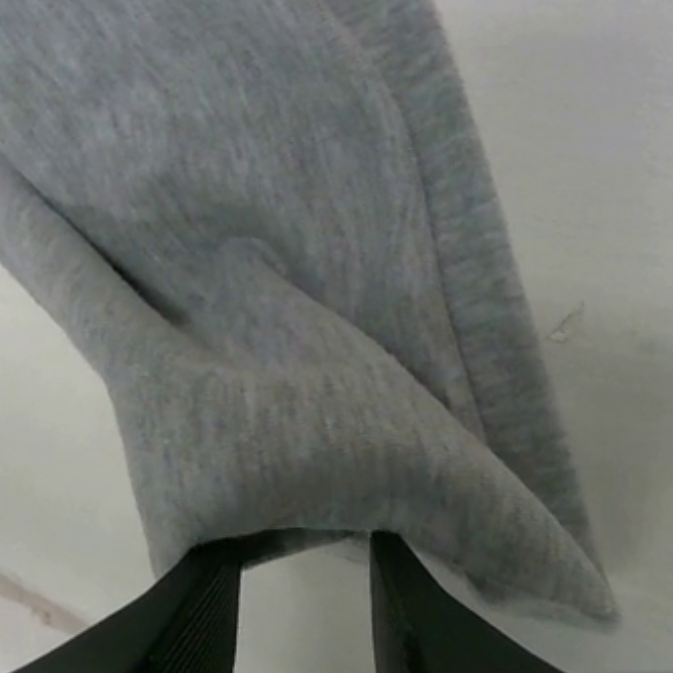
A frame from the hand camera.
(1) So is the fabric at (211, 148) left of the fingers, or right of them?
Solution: left
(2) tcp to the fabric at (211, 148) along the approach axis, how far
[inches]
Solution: 2.7 in
